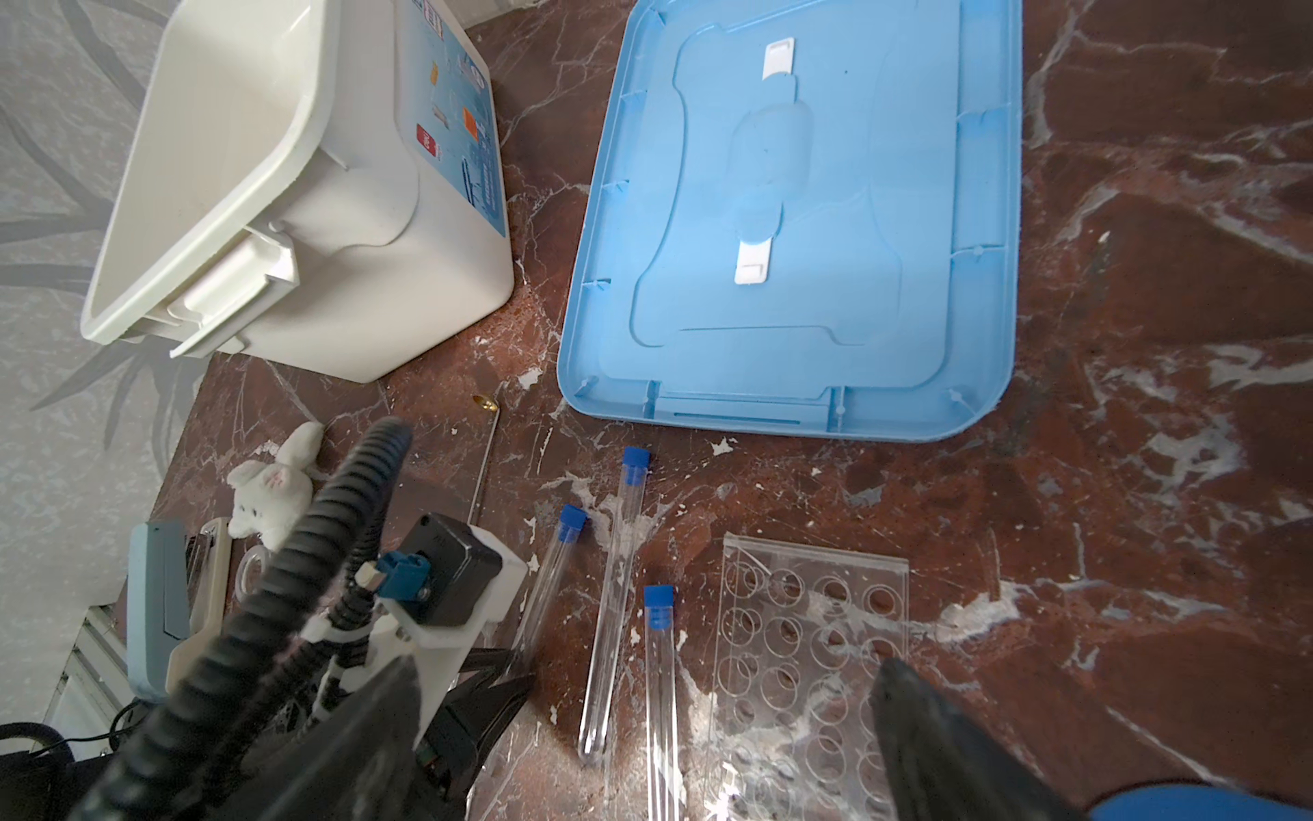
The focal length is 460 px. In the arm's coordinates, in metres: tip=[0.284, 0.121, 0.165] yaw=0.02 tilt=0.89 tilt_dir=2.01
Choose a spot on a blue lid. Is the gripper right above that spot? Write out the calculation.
Blue lid: at (795, 286)
Going straight down, the gripper lands at: (780, 618)
Error right in the picture ≈ 0.027 m
Error up in the picture ≈ 0.164 m
Picture right, in the arm's axes = (cos(yaw), sin(yaw)) = (cos(0.02), sin(0.02)) = (1.000, 0.020)
Picture up, in the arm's axes = (-sin(yaw), cos(yaw)) = (-0.020, 1.000)
Move = error right × picture right + error up × picture up = 0.027 × (1.000, 0.020) + 0.164 × (-0.020, 1.000) = (0.024, 0.165) m
New position = tip + move = (0.284, 0.121) + (0.024, 0.165) = (0.308, 0.286) m
Distance to move = √(0.024² + 0.165²) = 0.167 m
Lined up (within 0.02 m)? 0.167 ≥ 0.02, so no
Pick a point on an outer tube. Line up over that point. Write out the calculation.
Outer tube: at (613, 614)
Going straight down, the gripper lands at: (780, 618)
Error right in the picture ≈ -0.096 m
Error up in the picture ≈ 0.000 m
Picture right, in the arm's axes = (cos(yaw), sin(yaw)) = (cos(0.02), sin(0.02)) = (1.000, 0.020)
Picture up, in the arm's axes = (-sin(yaw), cos(yaw)) = (-0.020, 1.000)
Move = error right × picture right + error up × picture up = -0.096 × (1.000, 0.020) + 0.000 × (-0.020, 1.000) = (-0.096, -0.002) m
New position = tip + move = (0.284, 0.121) + (-0.096, -0.002) = (0.188, 0.119) m
Distance to move = √((-0.096)² + (-0.002)²) = 0.096 m
Lined up before the move (within 0.02 m)? 0.096 ≥ 0.02, so no
